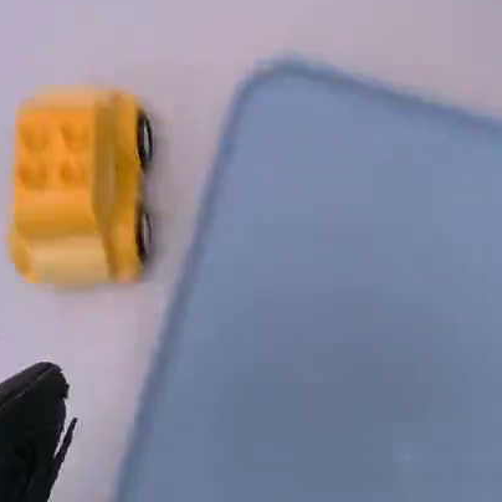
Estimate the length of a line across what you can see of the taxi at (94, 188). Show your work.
Actual size ≈ 5.9 cm
Edge pixels: (13, 186), (146, 190)
Apparent size = √((146 − 13)² + (190 − 186)²) = 133 px
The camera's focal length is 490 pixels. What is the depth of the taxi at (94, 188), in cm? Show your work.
Depth = focal length × actual size / apparent size = 490 × 5.9 / 133 = 21.7 cm
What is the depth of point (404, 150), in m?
0.285
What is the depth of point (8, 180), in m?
0.253
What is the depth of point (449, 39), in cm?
30.8
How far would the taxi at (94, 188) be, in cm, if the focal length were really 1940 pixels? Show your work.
Depth = focal length × actual size / apparent size = 1940 × 5.9 / 133 = 86.1 cm
